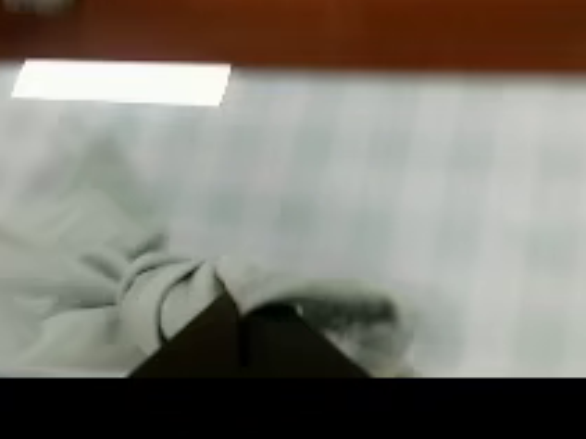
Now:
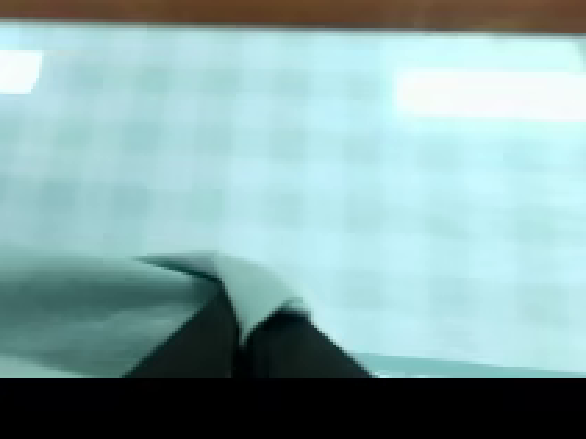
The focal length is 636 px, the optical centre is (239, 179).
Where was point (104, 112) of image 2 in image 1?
[264, 162]
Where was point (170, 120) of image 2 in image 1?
[334, 176]
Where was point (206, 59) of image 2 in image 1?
[381, 104]
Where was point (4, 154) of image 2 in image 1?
[162, 202]
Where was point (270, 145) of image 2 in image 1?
[450, 216]
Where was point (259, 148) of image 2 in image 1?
[436, 218]
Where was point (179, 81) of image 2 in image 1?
[348, 130]
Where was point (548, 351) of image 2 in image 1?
out of view
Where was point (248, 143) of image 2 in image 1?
[423, 210]
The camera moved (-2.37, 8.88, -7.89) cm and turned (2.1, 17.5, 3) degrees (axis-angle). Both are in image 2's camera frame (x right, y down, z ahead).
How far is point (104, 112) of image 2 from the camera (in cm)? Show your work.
Match in image 1: (264, 162)
Lens distortion: small
Without the rotation = (264, 162) rotated by (-2.1, -17.5, -3) degrees = (65, 189)
Shift in y = 189 - 112 = 77 px
Pixels from centre = 189 - 179 = 10 px
Depth = (focal length * move down - pixels from centre * move ahead) / shift = (636 * 8.88 - 10 * (-7.89)) / 77 = (5647.68 - (-78.9)) / 77 = 5726.58 / 77 = 74.4 cm
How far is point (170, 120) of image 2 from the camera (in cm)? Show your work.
Match in image 1: (334, 176)
Lens distortion: small
Without the rotation = (334, 176) rotated by (-2.1, -17.5, -3) degrees = (139, 200)
Shift in y = 200 - 120 = 80 px
Pixels from centre = 200 - 179 = 21 px
Depth = (focal length * move down - pixels from centre * move ahead) / shift = (636 * 8.88 - 21 * (-7.89)) / 80 = (5647.68 - (-165.69)) / 80 = 5813.37 / 80 = 72.7 cm
